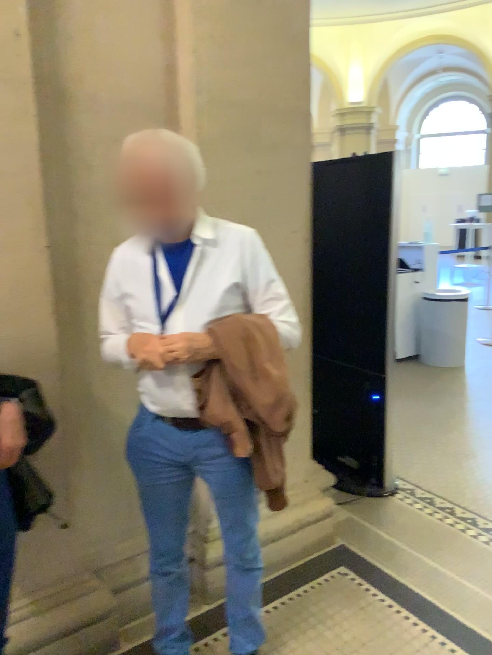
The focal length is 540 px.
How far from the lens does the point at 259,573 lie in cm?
203

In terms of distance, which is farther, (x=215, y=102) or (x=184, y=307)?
(x=215, y=102)

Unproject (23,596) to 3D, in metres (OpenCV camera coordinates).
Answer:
(-0.74, 0.90, 1.80)

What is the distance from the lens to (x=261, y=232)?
86.2 inches

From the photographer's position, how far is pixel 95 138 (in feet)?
6.04

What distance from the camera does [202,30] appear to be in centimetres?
191

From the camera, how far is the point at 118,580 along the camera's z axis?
2.07 m

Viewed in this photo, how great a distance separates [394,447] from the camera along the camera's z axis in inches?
141

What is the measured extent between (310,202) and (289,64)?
0.58m

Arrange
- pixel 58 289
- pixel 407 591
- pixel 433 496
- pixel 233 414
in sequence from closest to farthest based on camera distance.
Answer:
pixel 233 414
pixel 58 289
pixel 407 591
pixel 433 496

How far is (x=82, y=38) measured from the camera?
1768mm

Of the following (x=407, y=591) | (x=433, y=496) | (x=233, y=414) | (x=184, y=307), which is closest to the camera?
(x=233, y=414)

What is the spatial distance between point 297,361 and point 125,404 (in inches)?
29.4

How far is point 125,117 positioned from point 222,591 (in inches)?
72.0

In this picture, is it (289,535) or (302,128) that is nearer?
(302,128)

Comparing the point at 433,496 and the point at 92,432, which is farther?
the point at 433,496

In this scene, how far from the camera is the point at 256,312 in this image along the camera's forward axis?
152 centimetres

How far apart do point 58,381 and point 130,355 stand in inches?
21.9

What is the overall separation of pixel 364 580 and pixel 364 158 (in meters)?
2.02

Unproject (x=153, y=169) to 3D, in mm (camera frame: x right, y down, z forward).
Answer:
(-239, -403, 1396)

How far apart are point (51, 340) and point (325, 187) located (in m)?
1.81

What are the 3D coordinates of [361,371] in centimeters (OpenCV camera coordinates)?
(64, 25, 303)

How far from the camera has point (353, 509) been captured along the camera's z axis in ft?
9.39
